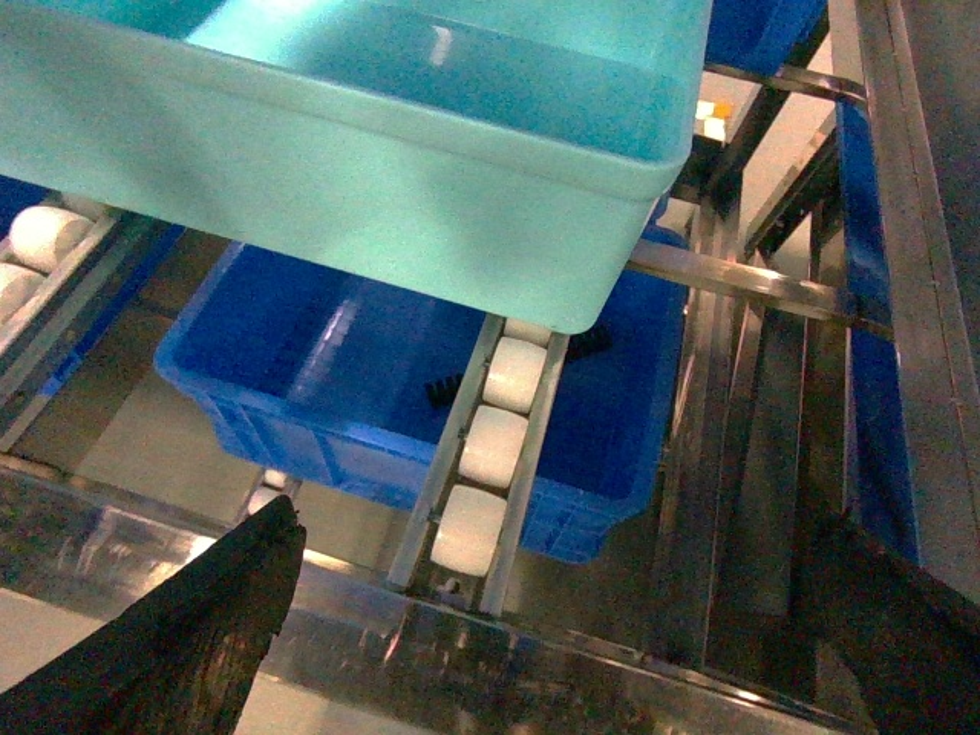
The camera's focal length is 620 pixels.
Is the turquoise bin less than 7.6 centimeters away from the gripper tips or not? True or false?
Answer:
false
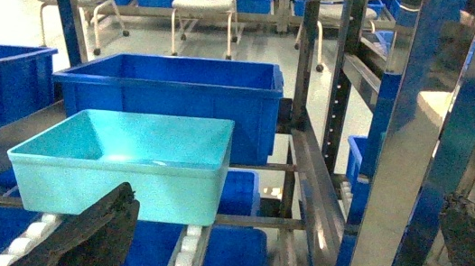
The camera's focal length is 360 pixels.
Is the rack at 426,158 less than 40 centimeters away from the gripper tips or not? True or false?
Answer:
true
